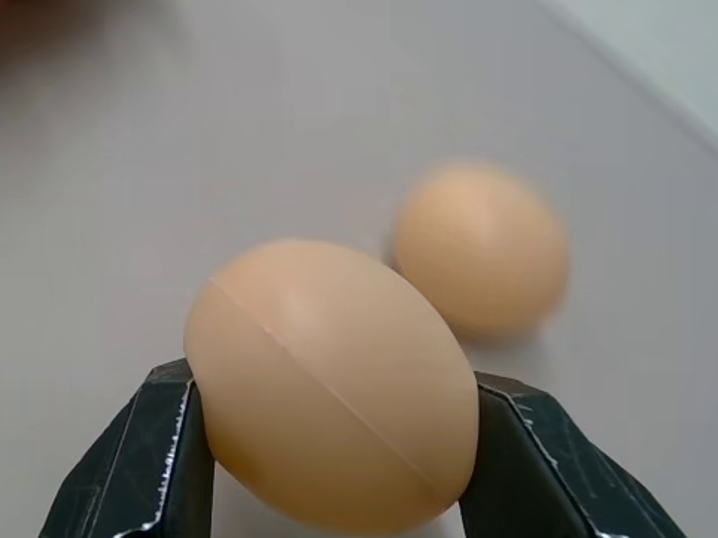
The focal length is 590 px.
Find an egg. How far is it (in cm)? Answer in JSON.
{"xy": [335, 382], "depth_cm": 7.6}
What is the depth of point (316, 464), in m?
0.076
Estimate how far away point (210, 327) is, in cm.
8.3
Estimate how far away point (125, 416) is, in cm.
7.3
